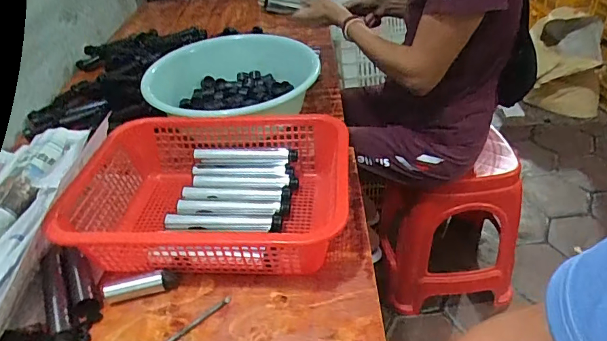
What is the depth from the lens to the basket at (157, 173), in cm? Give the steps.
Edge pixels: (46, 215), (349, 215)
Real size parallel to the image plane ≈ 39.5 cm
Apparent size = 349 − 46 = 303 px
Focal length ≈ 440 px
Distance from the camera = focal length × real size / apparent size = 440 × 39.5 / 303 = 57.4 cm
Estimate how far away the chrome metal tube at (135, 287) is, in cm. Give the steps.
Edge pixels: (102, 294), (177, 276)
Real size parallel to the image plane ≈ 9.0 cm
Apparent size = √((177 − 102)² + (294 − 276)²) = 77 px
Distance from the camera = focal length × real size / apparent size = 440 × 9.0 / 77 = 51.4 cm
